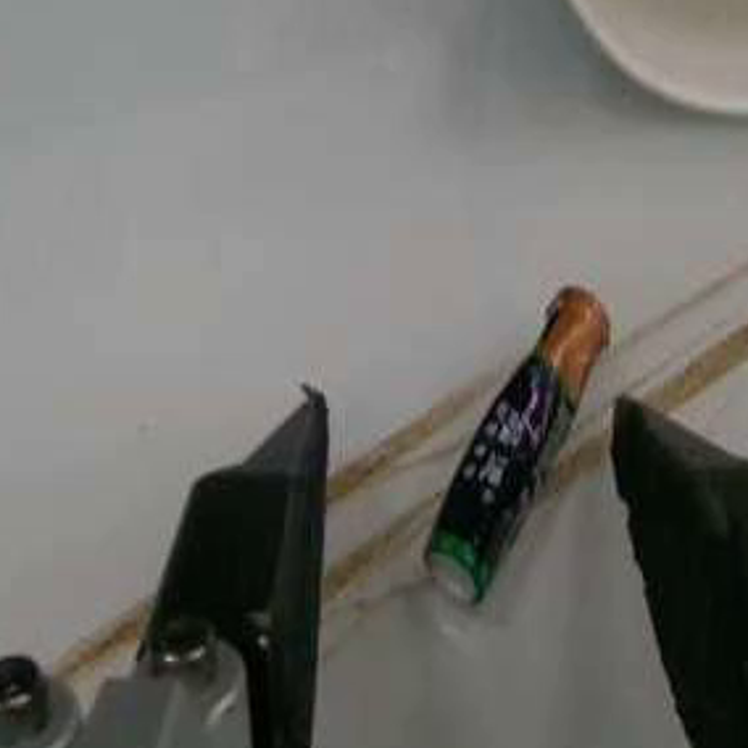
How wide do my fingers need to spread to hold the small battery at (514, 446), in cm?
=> 1.3 centimeters
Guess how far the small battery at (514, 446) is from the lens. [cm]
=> 13.0 centimeters
